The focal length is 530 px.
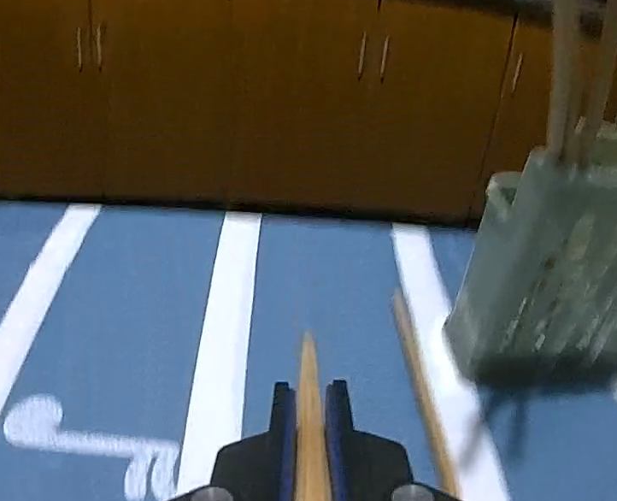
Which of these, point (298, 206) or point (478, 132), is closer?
point (478, 132)

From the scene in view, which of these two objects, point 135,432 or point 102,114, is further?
point 102,114

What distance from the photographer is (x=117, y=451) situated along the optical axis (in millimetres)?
233

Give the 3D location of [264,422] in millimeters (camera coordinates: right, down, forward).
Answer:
(-23, 88, 259)

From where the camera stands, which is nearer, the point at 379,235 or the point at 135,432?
the point at 135,432

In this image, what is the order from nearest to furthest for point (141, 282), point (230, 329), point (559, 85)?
point (559, 85) → point (230, 329) → point (141, 282)

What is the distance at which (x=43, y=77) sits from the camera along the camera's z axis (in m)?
1.32

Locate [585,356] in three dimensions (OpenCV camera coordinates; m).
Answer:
(0.175, 0.066, 0.293)

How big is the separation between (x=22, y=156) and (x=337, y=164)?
987mm

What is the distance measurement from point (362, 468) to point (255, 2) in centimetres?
134.6

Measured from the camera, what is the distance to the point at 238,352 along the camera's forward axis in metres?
0.30

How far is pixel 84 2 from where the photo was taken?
1.20 metres

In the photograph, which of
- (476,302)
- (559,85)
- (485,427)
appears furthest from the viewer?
(476,302)

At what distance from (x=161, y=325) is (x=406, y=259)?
187mm

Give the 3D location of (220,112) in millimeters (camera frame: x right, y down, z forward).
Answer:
(-244, -386, 1419)

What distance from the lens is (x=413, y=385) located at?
291 mm

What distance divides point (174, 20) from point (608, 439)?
4.385 ft

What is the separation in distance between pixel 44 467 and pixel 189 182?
1.39 metres

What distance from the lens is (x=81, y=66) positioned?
1307 millimetres

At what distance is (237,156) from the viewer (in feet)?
4.92

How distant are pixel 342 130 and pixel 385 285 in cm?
115.4

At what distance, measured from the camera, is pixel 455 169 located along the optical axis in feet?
5.03

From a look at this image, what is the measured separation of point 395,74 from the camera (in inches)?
53.72
